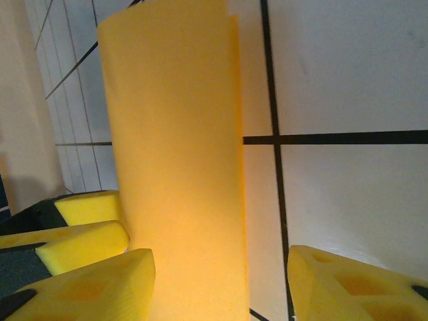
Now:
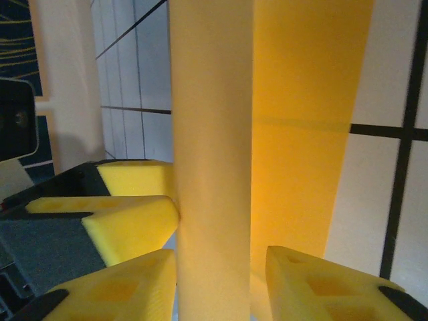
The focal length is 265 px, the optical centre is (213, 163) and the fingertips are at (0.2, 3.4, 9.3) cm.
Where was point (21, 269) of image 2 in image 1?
out of view
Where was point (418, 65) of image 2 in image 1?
[272, 85]
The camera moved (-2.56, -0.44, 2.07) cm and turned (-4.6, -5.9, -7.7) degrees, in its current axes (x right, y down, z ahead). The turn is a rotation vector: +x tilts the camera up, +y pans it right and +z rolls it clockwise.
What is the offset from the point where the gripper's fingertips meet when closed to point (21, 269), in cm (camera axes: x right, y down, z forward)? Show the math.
Same point in image 1: out of view, so can't triangulate
Depth by eye ≈ 10.4 cm
Right of the camera ≈ -7.7 cm
Down from the camera ≈ 4.2 cm
Offset = (right, down, depth) - fingertips = (-7.7, 4.2, 10.4) - (0.2, 3.4, 9.3) = (-7.9, 0.8, 1.1) cm
Between the fingers? no
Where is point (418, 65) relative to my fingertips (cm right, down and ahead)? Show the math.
Same point in image 1: (272, 85)
Lens distortion: small
With the camera's turn undone = (272, 85) rotated by (4.6, 5.9, 7.7) degrees = (316, 70)
Disparity in x = 316 - 418 = -102 px
Pixels from centre = 316 - 213 = 103 px
Depth = (focal length * move right - pixels from centre * move ahead) / disparity = (265 * (-2.56) - 103 * 2.07) / (-102) = (-678.4 - 213.21) / (-102) = -891.61 / (-102) = 8.7 cm
Right of the camera ≈ 6.9 cm
Down from the camera ≈ -3.3 cm
Offset = (right, down, depth) - fingertips = (6.9, -3.3, 8.7) - (0.2, 3.4, 9.3) = (6.7, -6.7, -0.6) cm
Between the fingers? no
